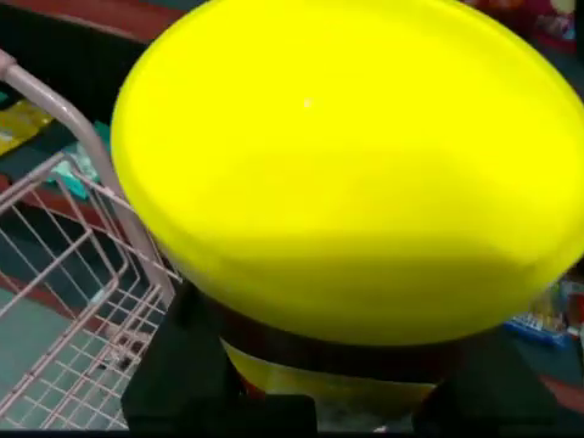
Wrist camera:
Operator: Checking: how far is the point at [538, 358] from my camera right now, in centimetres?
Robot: 64.2 centimetres.
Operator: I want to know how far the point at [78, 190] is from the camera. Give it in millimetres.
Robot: 724 millimetres.
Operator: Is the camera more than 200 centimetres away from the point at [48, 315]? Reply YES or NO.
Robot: NO.
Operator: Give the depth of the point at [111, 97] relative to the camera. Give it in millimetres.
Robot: 893 millimetres.
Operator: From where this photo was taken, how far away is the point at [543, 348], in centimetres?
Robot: 65.3 centimetres.
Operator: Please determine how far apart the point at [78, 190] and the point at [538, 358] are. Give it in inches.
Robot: 33.6 inches.
